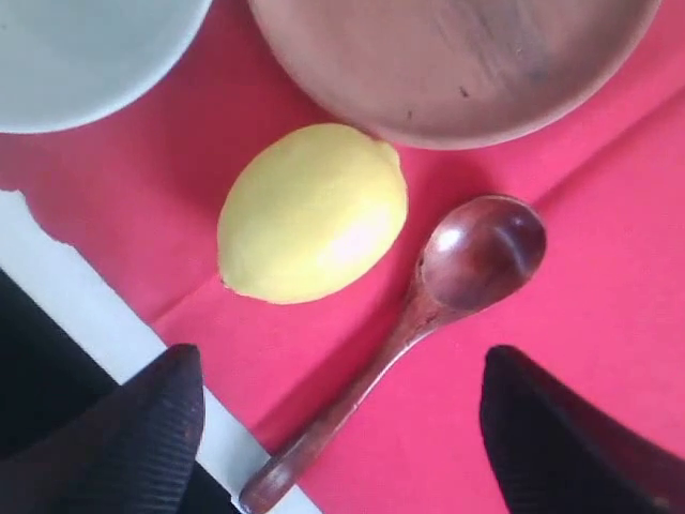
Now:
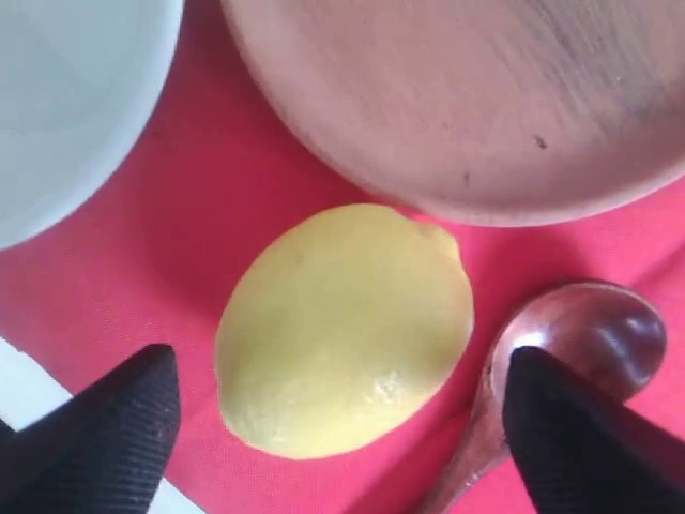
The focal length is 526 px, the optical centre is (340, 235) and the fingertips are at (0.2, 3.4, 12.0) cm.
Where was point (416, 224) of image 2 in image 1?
[370, 139]
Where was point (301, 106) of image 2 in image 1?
[293, 51]
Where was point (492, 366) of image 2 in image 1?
[423, 261]
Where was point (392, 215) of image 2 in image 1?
[354, 133]
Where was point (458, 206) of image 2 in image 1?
[402, 132]
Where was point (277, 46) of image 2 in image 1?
[278, 6]
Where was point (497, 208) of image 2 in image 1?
[429, 135]
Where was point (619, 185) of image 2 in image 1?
[516, 122]
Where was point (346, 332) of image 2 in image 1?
[314, 202]
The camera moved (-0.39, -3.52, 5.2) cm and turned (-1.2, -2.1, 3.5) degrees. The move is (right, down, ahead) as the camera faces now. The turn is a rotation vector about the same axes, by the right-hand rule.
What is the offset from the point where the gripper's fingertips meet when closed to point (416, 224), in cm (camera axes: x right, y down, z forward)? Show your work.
In image 1: (370, 139)
Lens distortion: small
Corrected for the turn = (370, 139) rotated by (1.2, 2.1, -3.5) degrees = (383, 125)
Shift in y = 125 − 224 = -99 px
Pixels from centre = 125 − 235 = -110 px
Depth = (focal length × move down − pixels from centre × move ahead) ÷ shift = (526 × (-3.52) − (-110) × 5.2) ÷ (-99) = (-1851.52 − (-572)) ÷ (-99) = -1279.52 ÷ (-99) = 12.9 cm
Right of the camera = (x − centre x) × depth ÷ focal length = (416 − 340) × 12.9 ÷ 526 = 1.9 cm
Down from the camera = (y − centre y) × depth ÷ focal length = (224 − 235) × 12.9 ÷ 526 = -0.3 cm
From the fingertips = (right, down, depth) − fingertips = (1.9, -0.3, 12.9) − (0.2, 3.4, 12.0) = (1.7, -3.7, 0.9) cm
Between the fingers? no
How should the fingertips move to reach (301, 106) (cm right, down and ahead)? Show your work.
In image 1: (293, 51)
Lens distortion: small
Corrected for the turn = (293, 51) rotated by (1.2, 2.1, -3.5) degrees = (301, 42)
Shift in y = 42 − 106 = -64 px
Pixels from centre = 42 − 235 = -193 px
Depth = (focal length × move down − pixels from centre × move ahead) ÷ shift = (526 × (-3.52) − (-193) × 5.2) ÷ (-64) = (-1851.52 − (-1003.6)) ÷ (-64) = -847.92 ÷ (-64) = 13.2 cm
Right of the camera = (x − centre x) × depth ÷ focal length = (301 − 340) × 13.2 ÷ 526 = -1.0 cm
Down from the camera = (y − centre y) × depth ÷ focal length = (106 − 235) × 13.2 ÷ 526 = -3.2 cm
From the fingertips = (right, down, depth) − fingertips = (-1.0, -3.2, 13.2) − (0.2, 3.4, 12.0) = (-1.2, -6.6, 1.2) cm
Between the fingers? no
